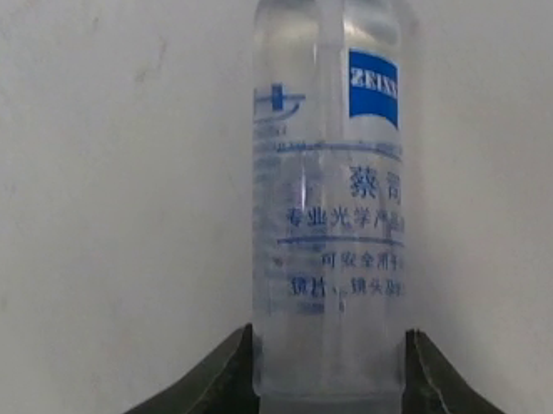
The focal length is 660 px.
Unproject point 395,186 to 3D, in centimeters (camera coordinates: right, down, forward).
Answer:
(2.5, -0.4, 13.6)

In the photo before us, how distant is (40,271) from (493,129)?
11.0 centimetres

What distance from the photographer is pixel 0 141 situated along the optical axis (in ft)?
0.542

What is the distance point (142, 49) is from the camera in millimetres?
165

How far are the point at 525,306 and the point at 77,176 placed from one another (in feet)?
0.355

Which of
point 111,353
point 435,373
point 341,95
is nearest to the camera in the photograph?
point 435,373

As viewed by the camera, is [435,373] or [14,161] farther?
[14,161]

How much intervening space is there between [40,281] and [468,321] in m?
0.099

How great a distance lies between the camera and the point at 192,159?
15.9cm

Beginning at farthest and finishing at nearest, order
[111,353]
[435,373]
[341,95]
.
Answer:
[111,353], [341,95], [435,373]

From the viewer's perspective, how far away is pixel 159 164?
15.9 cm

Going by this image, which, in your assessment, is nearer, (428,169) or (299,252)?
(299,252)

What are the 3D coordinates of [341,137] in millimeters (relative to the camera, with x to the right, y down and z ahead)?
(13, -14, 131)

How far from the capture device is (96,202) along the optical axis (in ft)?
0.523

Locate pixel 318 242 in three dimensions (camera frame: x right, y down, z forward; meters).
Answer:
(0.008, 0.007, 0.127)

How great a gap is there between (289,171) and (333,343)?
0.035 metres

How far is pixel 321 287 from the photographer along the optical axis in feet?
0.412

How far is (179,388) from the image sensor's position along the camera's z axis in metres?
0.107

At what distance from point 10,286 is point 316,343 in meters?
0.077

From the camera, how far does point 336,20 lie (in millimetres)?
137

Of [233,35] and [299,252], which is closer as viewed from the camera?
[299,252]

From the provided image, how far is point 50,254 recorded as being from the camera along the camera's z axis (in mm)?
159

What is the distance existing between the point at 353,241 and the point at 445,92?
4.9 centimetres
